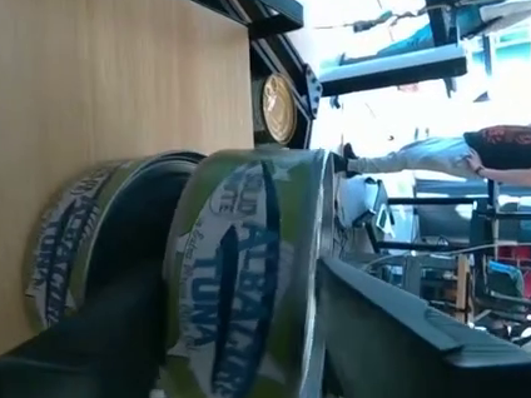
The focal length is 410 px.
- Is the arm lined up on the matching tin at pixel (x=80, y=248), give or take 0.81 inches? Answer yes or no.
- no
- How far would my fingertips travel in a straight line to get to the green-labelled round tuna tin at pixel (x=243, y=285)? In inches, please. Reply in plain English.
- approx 0.9 inches
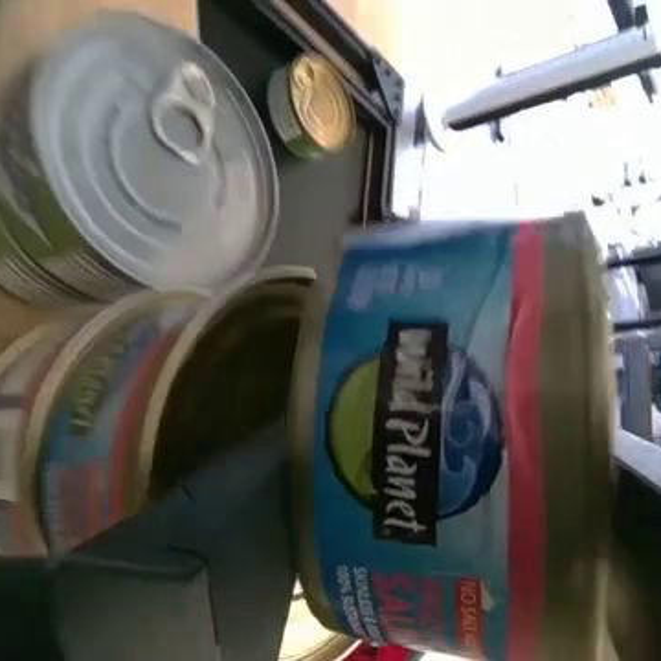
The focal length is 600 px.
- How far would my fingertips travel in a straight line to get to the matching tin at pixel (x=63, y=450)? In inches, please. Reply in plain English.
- approx 2.9 inches
